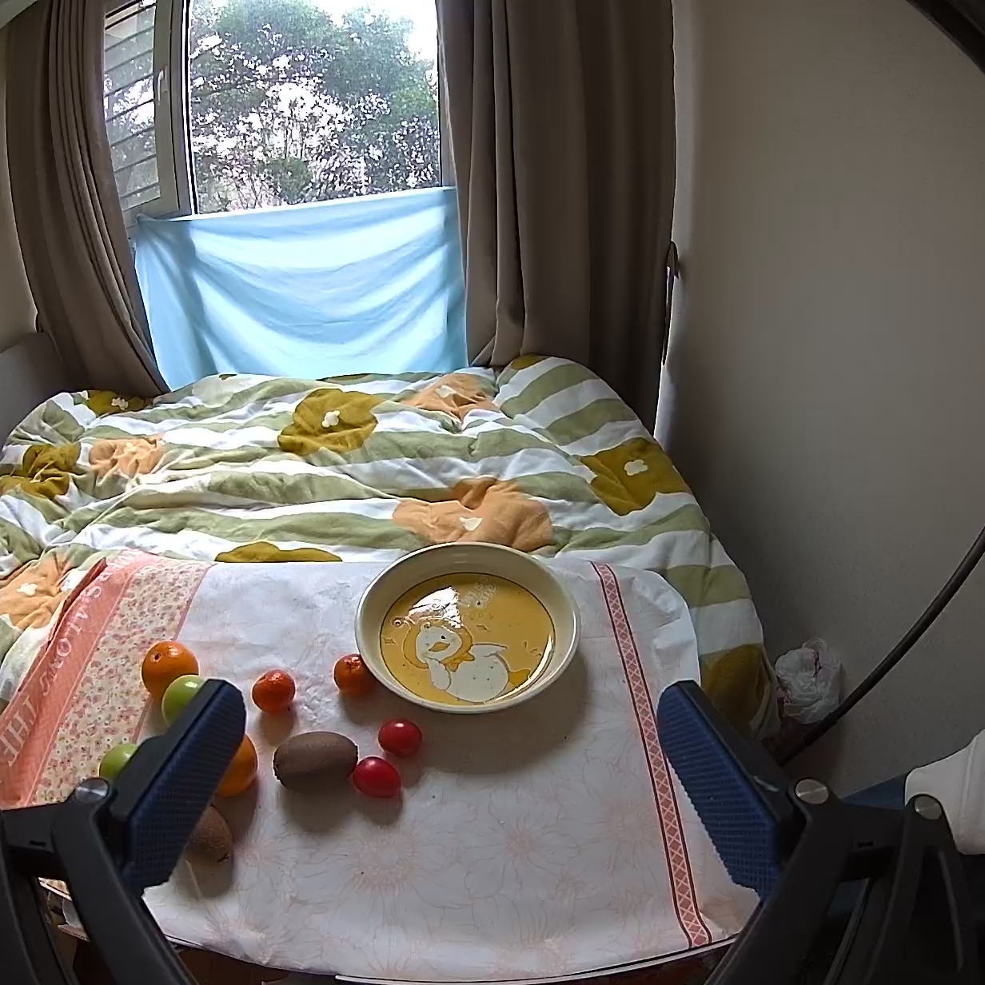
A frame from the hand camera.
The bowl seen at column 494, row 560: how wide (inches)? 7.8 inches
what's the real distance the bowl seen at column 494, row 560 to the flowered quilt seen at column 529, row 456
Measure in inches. 20.1 inches
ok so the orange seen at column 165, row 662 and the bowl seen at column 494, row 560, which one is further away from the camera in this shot the bowl
